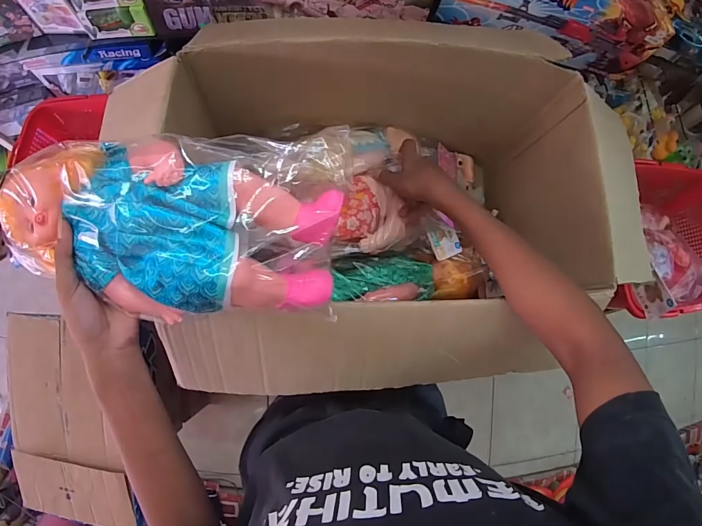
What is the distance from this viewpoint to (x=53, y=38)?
60.4cm

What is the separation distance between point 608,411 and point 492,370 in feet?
0.805

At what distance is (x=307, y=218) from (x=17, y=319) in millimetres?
654

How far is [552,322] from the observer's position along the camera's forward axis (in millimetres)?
353

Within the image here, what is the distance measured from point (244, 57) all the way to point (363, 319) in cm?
32.9

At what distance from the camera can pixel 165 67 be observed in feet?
1.359

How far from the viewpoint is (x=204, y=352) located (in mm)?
420

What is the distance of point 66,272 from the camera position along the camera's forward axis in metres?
0.296

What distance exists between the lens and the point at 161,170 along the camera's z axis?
0.292 metres

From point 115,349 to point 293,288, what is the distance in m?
0.165

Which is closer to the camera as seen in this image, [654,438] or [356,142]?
[654,438]

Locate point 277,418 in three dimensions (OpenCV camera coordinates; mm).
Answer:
(-95, 203, 522)

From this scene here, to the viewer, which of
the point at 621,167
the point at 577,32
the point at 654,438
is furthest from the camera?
the point at 577,32

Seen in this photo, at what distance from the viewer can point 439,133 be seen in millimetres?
685

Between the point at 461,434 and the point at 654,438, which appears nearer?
the point at 654,438

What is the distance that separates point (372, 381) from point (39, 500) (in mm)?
716

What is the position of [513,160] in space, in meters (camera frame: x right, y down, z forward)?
(0.275, -0.172, 0.669)

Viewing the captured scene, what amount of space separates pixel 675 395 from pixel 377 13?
2125 mm

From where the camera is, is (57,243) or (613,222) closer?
(57,243)

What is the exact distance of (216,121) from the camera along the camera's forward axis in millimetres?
586

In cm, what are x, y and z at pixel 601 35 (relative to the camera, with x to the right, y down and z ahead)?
(43.2, -38.4, 55.8)

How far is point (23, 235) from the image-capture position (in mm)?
293

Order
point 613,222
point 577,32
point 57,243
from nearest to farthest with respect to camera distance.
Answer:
point 57,243 → point 613,222 → point 577,32
